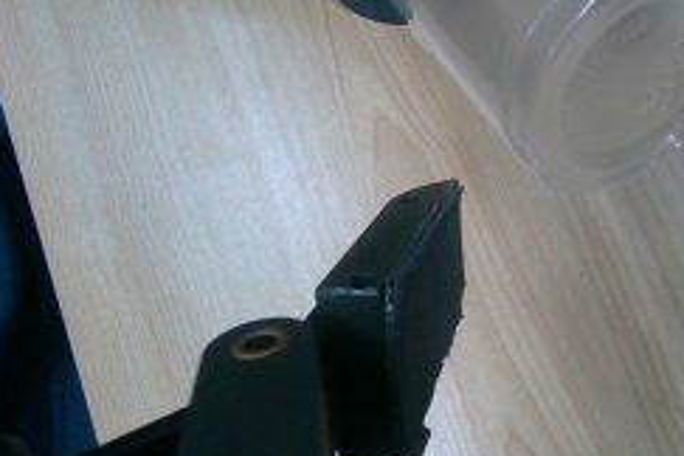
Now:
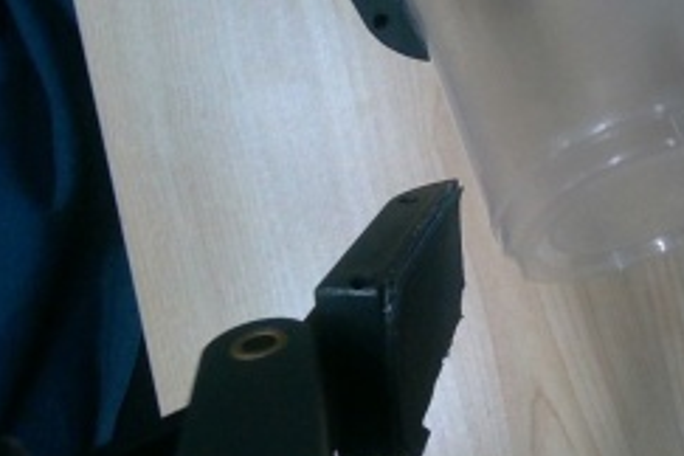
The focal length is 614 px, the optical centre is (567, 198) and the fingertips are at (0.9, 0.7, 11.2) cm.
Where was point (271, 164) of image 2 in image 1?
[216, 245]
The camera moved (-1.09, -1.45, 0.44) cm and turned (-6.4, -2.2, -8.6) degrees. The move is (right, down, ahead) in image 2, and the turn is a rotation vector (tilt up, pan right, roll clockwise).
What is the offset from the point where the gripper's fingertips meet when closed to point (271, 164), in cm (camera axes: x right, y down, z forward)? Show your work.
Match in image 1: (216, 245)
Lens distortion: small
Corrected for the turn = (216, 245) rotated by (6.4, 2.2, 8.6) degrees = (248, 126)
Shift in y = 126 - 164 = -38 px
Pixels from centre = 126 - 198 = -72 px
Depth = (focal length * move down - pixels from centre * move ahead) / shift = (614 * (-1.45) - (-72) * 0.44) / (-38) = (-890.3 - (-31.68)) / (-38) = -858.62 / (-38) = 22.6 cm
Right of the camera = (x - centre x) * depth / focal length = (271 - 567) * 22.6 / 614 = -10.9 cm
Down from the camera = (y - centre y) * depth / focal length = (164 - 198) * 22.6 / 614 = -1.3 cm
Offset = (right, down, depth) - fingertips = (-10.9, -1.3, 22.6) - (0.9, 0.7, 11.2) = (-11.8, -2.0, 11.4) cm
Between the fingers? no
